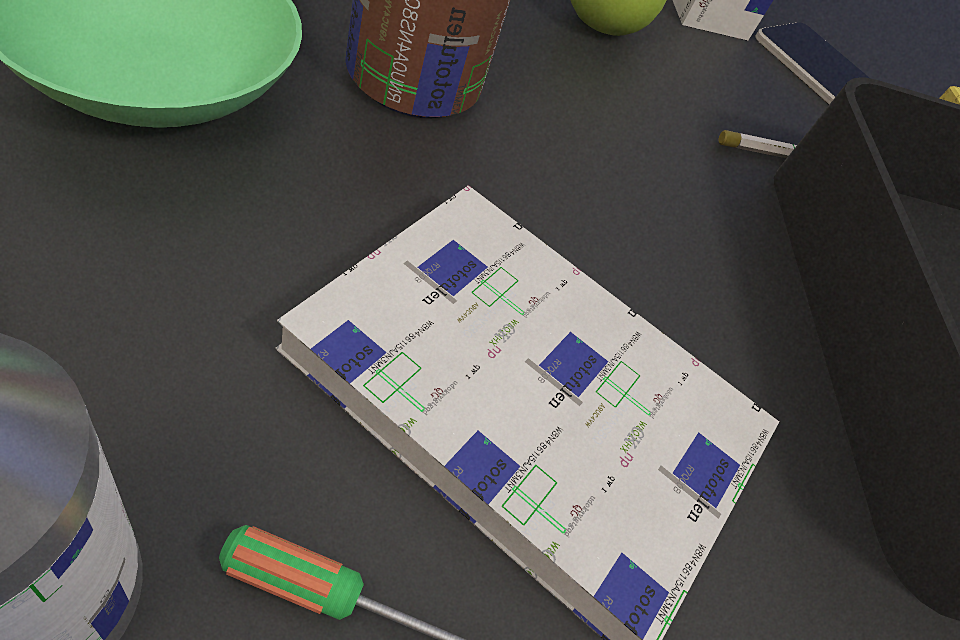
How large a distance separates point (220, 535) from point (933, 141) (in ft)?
1.664

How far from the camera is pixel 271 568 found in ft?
0.787

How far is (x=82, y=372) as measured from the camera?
280mm

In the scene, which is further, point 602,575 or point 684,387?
point 684,387

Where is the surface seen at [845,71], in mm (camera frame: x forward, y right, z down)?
(602, 316, -215)

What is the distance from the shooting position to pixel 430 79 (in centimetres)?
40.0

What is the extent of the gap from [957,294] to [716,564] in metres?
0.294

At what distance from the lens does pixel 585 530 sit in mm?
273

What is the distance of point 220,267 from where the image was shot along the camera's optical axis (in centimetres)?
32.7

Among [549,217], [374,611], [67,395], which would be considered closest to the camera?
[67,395]

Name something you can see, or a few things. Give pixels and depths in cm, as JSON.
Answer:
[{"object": "book", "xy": [536, 409], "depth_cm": 30.0}]

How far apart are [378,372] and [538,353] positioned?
75 mm

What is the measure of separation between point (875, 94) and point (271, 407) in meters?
0.423

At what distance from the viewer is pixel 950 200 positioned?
0.521 metres

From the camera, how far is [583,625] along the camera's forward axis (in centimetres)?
27.4

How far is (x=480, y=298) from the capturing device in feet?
1.076

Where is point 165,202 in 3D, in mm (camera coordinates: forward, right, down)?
(341, -153, -57)

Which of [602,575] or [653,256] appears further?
[653,256]
